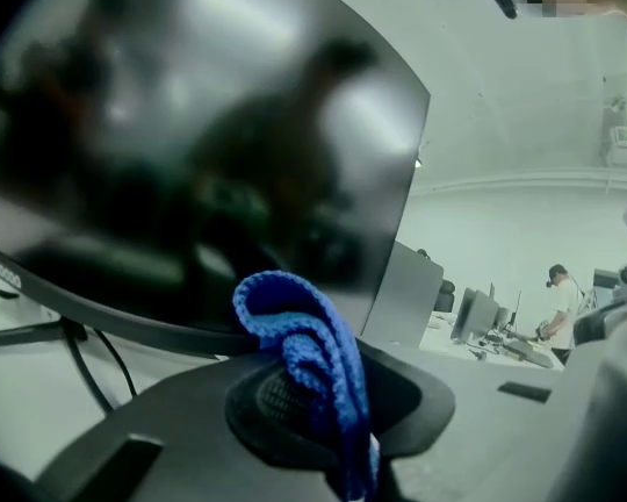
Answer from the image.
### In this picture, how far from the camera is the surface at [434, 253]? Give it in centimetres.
Approximately 271.4 cm

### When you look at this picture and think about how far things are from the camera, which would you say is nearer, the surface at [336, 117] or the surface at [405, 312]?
The surface at [336, 117]

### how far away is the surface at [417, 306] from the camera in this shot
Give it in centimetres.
Approximately 34.7 cm

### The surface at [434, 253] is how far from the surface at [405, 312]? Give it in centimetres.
Approximately 309.7 cm

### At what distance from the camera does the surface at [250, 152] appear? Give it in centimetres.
Approximately 10.0 cm

